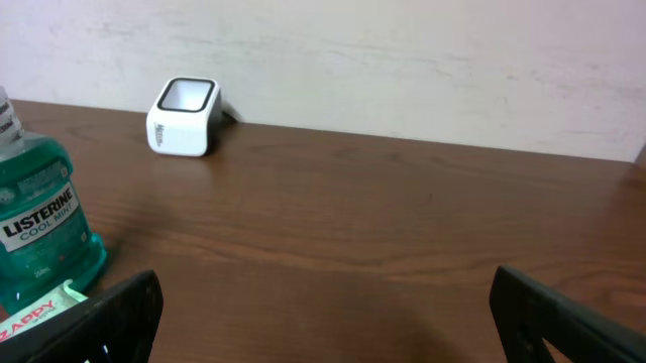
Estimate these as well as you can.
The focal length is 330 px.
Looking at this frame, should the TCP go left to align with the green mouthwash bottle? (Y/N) Y.
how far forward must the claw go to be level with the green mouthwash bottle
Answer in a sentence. Along the gripper's pointing direction, the green mouthwash bottle lies ahead of the fingertips by 12.1 centimetres.
